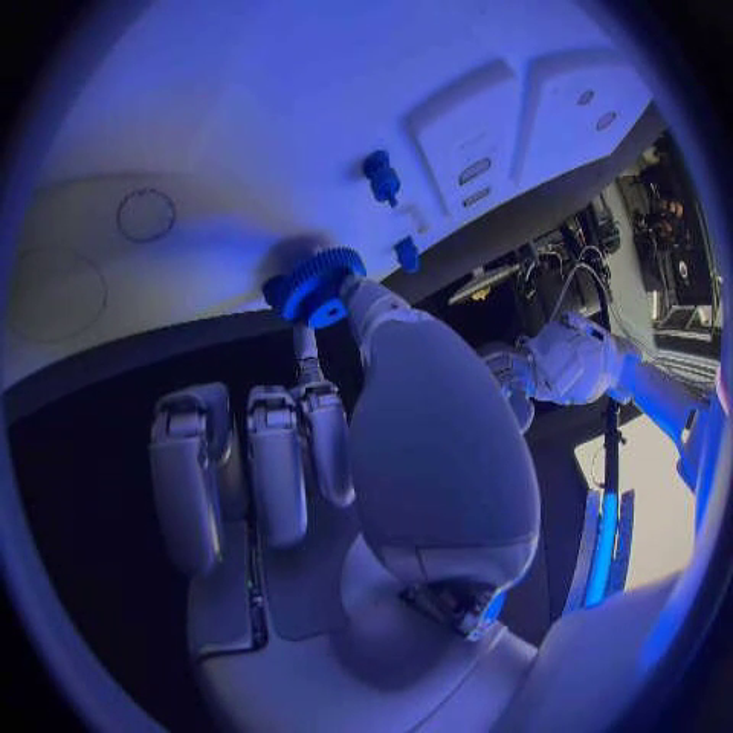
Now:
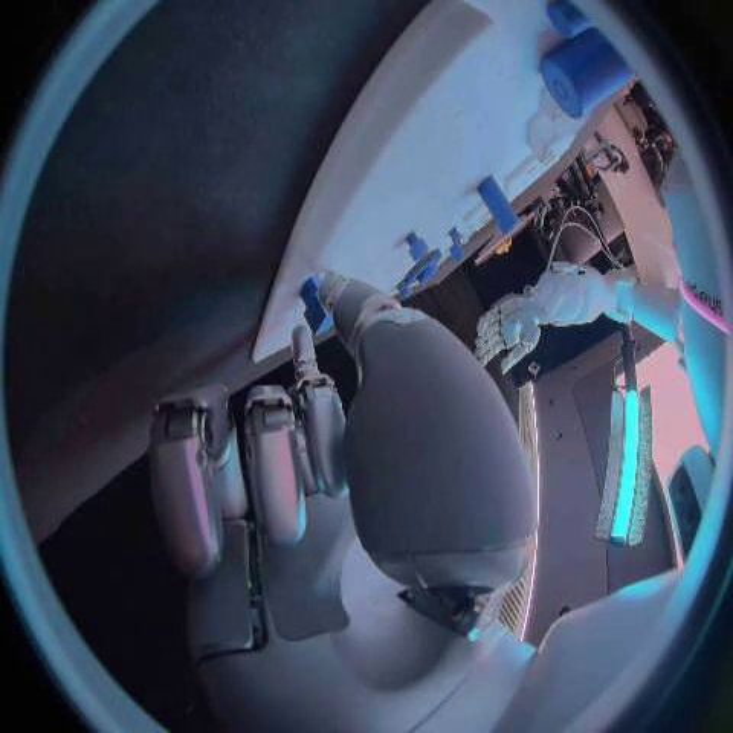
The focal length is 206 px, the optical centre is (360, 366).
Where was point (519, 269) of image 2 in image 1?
[492, 321]
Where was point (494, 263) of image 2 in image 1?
[467, 308]
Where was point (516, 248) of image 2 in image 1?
[493, 298]
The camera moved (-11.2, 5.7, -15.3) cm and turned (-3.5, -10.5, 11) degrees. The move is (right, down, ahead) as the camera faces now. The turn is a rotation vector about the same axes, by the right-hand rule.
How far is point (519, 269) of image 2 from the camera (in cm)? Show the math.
Match in image 1: (492, 321)
Lens distortion: too large to triangulate
Depth: about 182.6 cm
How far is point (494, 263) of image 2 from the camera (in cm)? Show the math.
Match in image 1: (467, 308)
Lens distortion: too large to triangulate
Depth: about 197.5 cm
